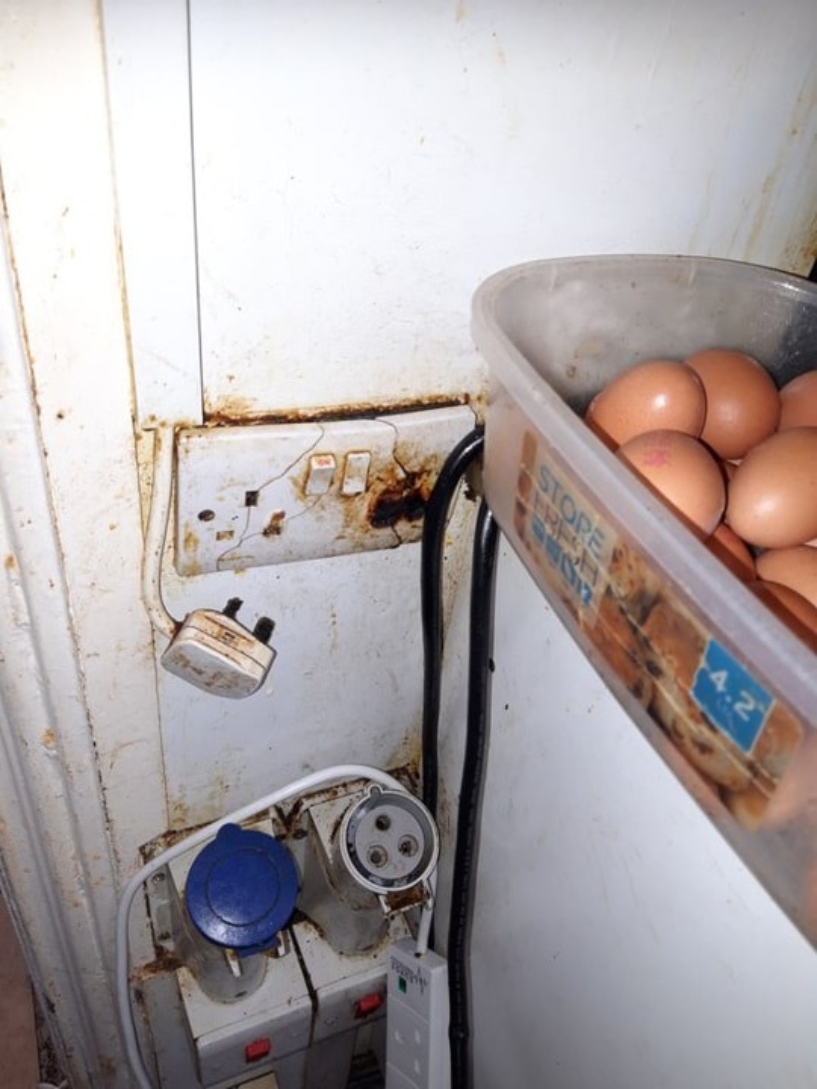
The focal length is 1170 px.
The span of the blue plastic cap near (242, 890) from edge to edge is 6.1 cm.
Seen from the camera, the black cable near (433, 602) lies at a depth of 60.4 cm.
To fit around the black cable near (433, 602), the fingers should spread 0.9 cm.
